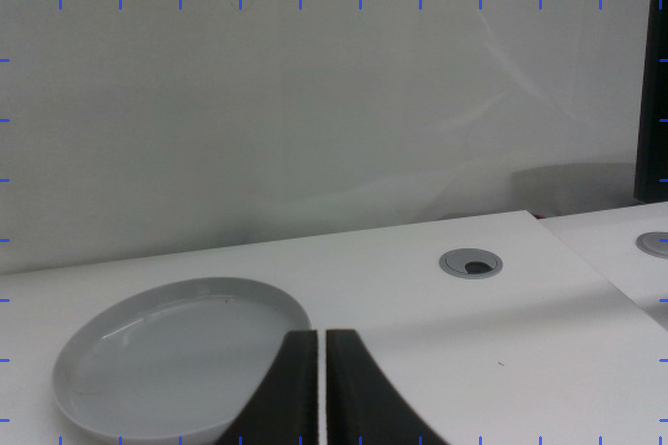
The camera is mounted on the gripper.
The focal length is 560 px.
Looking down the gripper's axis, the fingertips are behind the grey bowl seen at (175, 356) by 10.4 in.
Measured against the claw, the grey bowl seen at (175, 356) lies left.
